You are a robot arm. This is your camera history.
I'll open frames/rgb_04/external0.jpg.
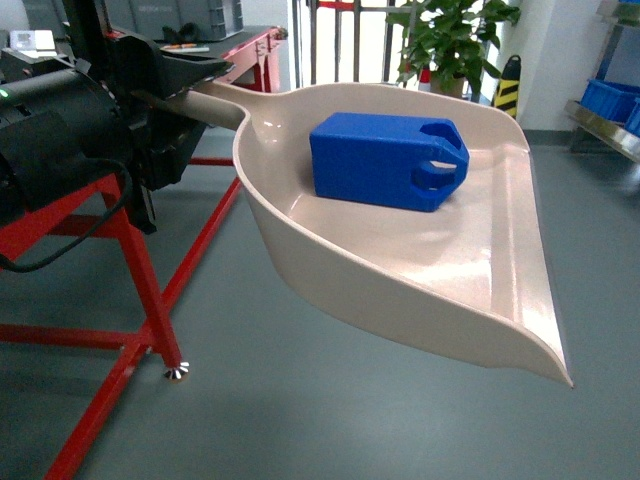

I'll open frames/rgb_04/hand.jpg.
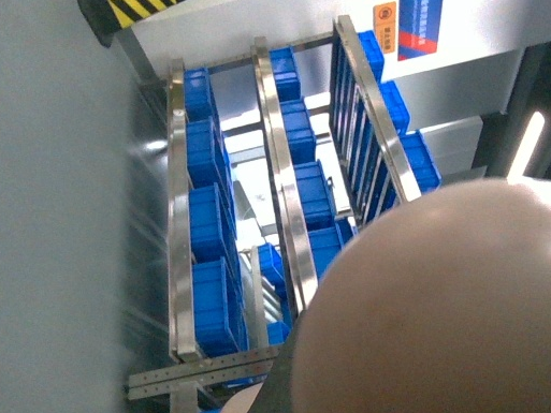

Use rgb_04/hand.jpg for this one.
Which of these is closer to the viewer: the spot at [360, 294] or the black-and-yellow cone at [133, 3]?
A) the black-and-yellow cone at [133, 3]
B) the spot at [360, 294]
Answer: B
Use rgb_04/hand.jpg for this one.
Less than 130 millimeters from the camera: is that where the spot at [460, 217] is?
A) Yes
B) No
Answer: A
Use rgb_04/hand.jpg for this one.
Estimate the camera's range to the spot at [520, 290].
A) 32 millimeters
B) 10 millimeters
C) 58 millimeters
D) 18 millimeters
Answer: C
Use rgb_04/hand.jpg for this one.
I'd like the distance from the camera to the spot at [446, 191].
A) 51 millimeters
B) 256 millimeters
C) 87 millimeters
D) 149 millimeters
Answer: C
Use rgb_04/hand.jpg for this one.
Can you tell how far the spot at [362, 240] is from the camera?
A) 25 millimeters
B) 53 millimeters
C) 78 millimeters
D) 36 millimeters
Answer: C
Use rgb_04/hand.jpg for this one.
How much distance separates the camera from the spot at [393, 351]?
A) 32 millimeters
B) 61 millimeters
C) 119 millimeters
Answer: B
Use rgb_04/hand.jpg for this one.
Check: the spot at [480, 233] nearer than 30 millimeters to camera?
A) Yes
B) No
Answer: B
